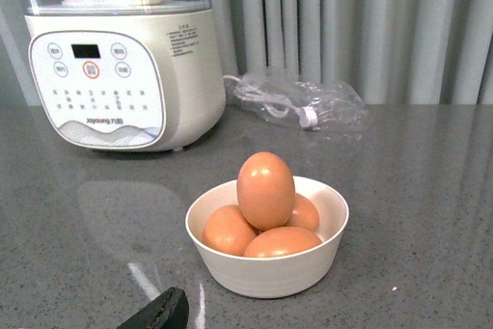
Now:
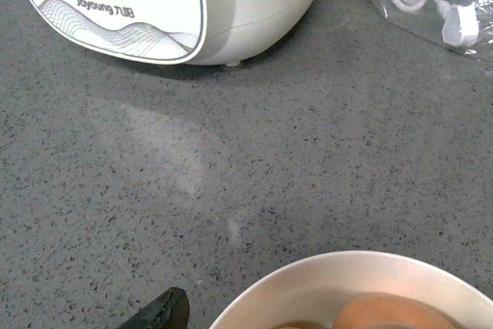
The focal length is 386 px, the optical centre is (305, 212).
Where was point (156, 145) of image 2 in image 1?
[141, 186]
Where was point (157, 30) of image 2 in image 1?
[136, 128]
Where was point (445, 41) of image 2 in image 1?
[302, 126]
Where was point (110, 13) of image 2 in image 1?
[108, 123]
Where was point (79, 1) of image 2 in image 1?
[88, 119]
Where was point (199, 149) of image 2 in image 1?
[167, 184]
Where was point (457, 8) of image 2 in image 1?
[303, 108]
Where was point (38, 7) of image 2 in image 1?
[57, 128]
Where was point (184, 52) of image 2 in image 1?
[152, 138]
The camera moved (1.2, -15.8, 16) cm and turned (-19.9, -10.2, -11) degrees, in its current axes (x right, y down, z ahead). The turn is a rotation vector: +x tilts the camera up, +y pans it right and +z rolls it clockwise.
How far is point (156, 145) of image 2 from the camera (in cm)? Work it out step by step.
In image 1: (141, 186)
Lens distortion: small
Without the rotation = (141, 186) rotated by (19.9, 10.2, 11) degrees = (227, 22)
Disparity in y = 22 − 145 = -123 px
Pixels from centre = 22 − 212 = -190 px
Depth = (focal length × move down − pixels from centre × move ahead) ÷ disparity = (386 × (-15.8) − (-190) × 16) ÷ (-123) = (-6098.8 − (-3040)) ÷ (-123) = -3058.8 ÷ (-123) = 24.9 cm
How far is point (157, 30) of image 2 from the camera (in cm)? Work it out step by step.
In image 1: (136, 128)
Lens distortion: small
Without the rotation = (136, 128) rotated by (19.9, 10.2, 11) degrees = (227, -49)
Disparity in y = -49 − 30 = -79 px
Pixels from centre = -49 − 212 = -261 px
Depth = (focal length × move down − pixels from centre × move ahead) ÷ disparity = (386 × (-15.8) − (-261) × 16) ÷ (-79) = (-6098.8 − (-4176)) ÷ (-79) = -1922.8 ÷ (-79) = 24.3 cm
